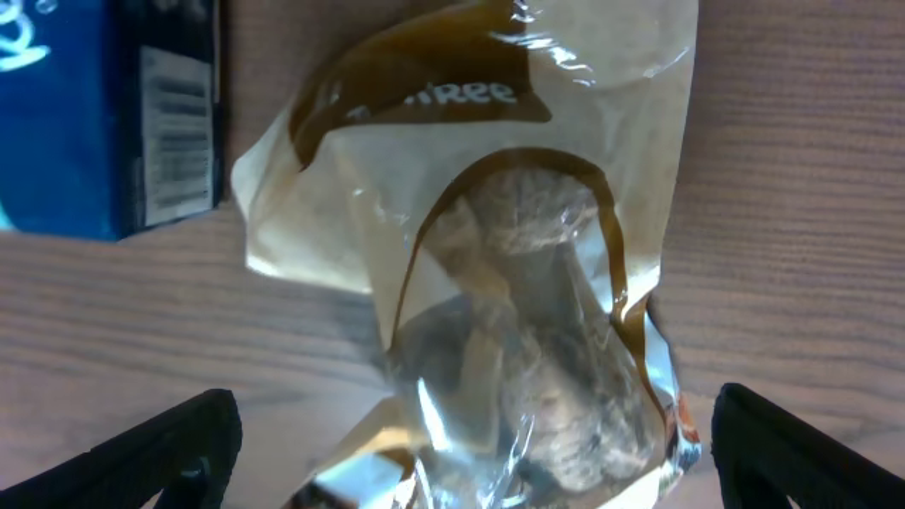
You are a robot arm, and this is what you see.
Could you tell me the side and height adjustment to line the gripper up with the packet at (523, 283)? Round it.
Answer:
Right 2cm, then up 2cm
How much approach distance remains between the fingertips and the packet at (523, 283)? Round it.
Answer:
3cm
